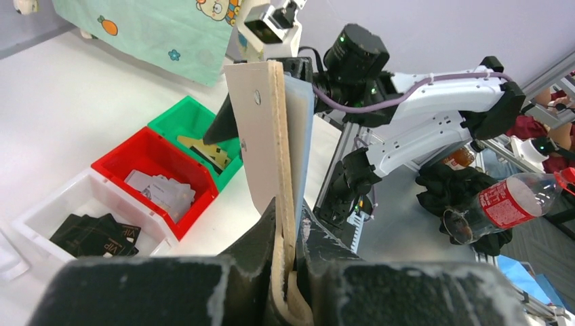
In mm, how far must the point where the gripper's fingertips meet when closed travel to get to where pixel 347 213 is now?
588

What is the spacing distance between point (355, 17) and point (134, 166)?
0.63 m

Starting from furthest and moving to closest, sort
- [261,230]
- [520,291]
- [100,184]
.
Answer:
[520,291] → [100,184] → [261,230]

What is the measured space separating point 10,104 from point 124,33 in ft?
0.80

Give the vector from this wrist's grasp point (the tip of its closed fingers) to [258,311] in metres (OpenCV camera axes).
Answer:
(-0.004, 0.008, -0.097)

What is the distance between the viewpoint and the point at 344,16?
0.76m

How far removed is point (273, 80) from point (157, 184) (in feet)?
1.71

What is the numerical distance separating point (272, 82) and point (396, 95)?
1.239 ft

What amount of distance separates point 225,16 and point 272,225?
0.57 meters

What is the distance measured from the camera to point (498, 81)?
0.46 meters

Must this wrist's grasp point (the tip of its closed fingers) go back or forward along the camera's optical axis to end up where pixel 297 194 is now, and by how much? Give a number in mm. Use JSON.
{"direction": "back", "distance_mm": 39}

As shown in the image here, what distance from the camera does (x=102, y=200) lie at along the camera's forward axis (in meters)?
0.49

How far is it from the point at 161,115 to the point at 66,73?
25.1cm

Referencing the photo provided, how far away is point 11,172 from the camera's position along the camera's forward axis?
0.47m

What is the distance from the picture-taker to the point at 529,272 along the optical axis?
209.0 centimetres

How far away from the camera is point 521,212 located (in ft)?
2.16

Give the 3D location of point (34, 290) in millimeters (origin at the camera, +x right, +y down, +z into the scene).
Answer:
(-362, 177, 408)

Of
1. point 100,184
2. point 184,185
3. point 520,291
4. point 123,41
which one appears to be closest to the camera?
point 100,184

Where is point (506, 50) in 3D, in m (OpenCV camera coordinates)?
(0.507, -0.267, 0.685)

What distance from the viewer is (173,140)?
1.856ft

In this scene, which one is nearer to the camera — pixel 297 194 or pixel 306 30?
pixel 297 194

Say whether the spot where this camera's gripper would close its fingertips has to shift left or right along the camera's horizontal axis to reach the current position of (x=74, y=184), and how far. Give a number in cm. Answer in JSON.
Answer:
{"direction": "left", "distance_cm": 32.5}

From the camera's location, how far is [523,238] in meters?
2.54

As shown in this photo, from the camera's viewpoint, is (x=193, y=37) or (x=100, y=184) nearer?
(x=100, y=184)

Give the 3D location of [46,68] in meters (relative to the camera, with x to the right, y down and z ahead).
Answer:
(-0.508, -0.197, 0.600)

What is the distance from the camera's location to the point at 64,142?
53.4 centimetres
